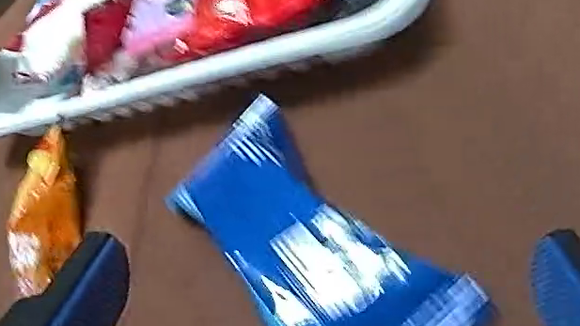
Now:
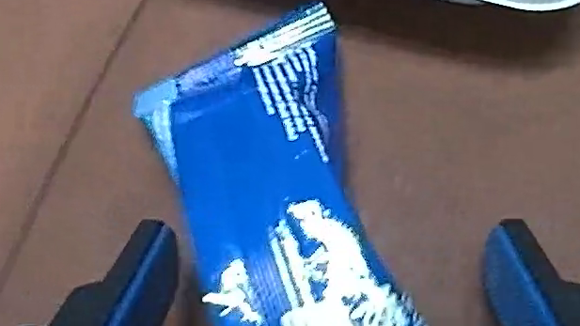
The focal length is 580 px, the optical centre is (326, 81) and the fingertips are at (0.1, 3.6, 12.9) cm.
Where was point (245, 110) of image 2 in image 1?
[239, 171]
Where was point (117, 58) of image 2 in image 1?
[149, 189]
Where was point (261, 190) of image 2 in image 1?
[268, 214]
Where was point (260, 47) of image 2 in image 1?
[235, 134]
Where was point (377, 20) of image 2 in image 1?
[302, 92]
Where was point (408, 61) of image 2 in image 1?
[329, 107]
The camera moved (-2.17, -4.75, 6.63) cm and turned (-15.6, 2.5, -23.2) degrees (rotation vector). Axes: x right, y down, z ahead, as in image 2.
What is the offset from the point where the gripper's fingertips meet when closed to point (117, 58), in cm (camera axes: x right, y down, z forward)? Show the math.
Same point in image 1: (149, 189)
Lens distortion: small
With the camera's turn undone = (149, 189) rotated by (15.6, -2.5, 23.2) degrees = (124, -51)
Disparity in y = -51 − 58 = -109 px
Pixels from centre = -51 − 81 = -132 px
Depth = (focal length × move down − pixels from centre × move ahead) / disparity = (580 × (-4.75) − (-132) × 6.63) / (-109) = (-2755 − (-875.16)) / (-109) = -1879.84 / (-109) = 17.2 cm
Right of the camera ≈ -6.5 cm
Down from the camera ≈ -0.7 cm
Offset = (right, down, depth) − fingertips = (-6.5, -0.7, 17.2) − (0.1, 3.6, 12.9) = (-6.6, -4.3, 4.3) cm
Is that point where the fingertips would close? no
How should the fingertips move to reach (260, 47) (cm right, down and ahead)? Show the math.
Same point in image 1: (235, 134)
Lens distortion: small
With the camera's turn undone = (235, 134) rotated by (15.6, -2.5, 23.2) degrees = (226, -68)
Disparity in y = -68 − 47 = -115 px
Pixels from centre = -68 − 81 = -149 px
Depth = (focal length × move down − pixels from centre × move ahead) / disparity = (580 × (-4.75) − (-149) × 6.63) / (-115) = (-2755 − (-987.87)) / (-115) = -1767.13 / (-115) = 15.4 cm
Right of the camera = (x − centre x) × depth / focal length = (260 − 326) × 15.4 / 580 = -1.8 cm
Down from the camera = (y − centre y) × depth / focal length = (47 − 81) × 15.4 / 580 = -0.9 cm
Offset = (right, down, depth) − fingertips = (-1.8, -0.9, 15.4) − (0.1, 3.6, 12.9) = (-1.9, -4.5, 2.5) cm
Is that point where the fingertips would close? no
